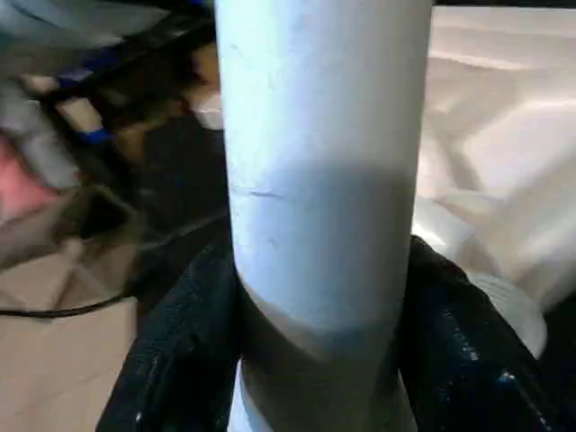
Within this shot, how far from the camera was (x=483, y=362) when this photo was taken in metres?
0.06

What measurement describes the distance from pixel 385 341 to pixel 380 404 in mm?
19

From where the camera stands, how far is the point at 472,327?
0.07 metres

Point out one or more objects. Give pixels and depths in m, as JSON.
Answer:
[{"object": "leg", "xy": [324, 180], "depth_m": 0.067}, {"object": "white socket", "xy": [513, 305], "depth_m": 0.225}]

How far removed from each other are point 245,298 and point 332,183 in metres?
0.03

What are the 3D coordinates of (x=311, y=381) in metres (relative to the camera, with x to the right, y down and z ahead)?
(0.005, 0.037, 0.079)

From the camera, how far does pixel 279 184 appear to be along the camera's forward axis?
69mm

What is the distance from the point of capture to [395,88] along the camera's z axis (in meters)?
0.06

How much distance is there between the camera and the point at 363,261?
0.07 metres

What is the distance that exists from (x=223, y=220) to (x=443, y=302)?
0.38 m

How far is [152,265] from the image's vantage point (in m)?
0.41

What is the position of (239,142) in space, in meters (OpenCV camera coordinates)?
(-0.010, -0.015, 0.071)

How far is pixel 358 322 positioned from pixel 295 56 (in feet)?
0.17

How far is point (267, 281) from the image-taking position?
0.243ft

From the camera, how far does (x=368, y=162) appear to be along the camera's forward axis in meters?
0.07
